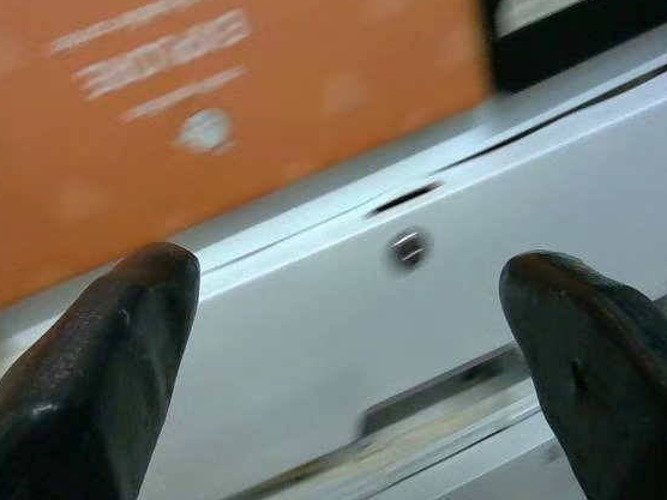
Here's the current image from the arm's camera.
Estimate the true distance between the surface at column 518, row 325 and the surface at column 154, row 264.
[1] 0.032 m
[2] 0.069 m
=> 2
If I'm looking through this camera, how far away is the surface at column 240, row 145?
[1] 0.201 m
[2] 0.092 m
[3] 0.042 m
=> 1
I want to know how far the surface at column 518, row 325 is from the camera.
[1] 0.096 m
[2] 0.143 m
[3] 0.214 m
=> 1
how far apart the surface at column 493, row 44 and the surface at column 407, row 224
[1] 0.044 m
[2] 0.087 m
=> 2
How far back from the lens is the surface at column 481, row 90?
[1] 0.220 m
[2] 0.120 m
=> 1
Depth-wise, which is further back, the surface at column 493, row 44 or the surface at column 154, row 264?
[1] the surface at column 493, row 44
[2] the surface at column 154, row 264
=> 1
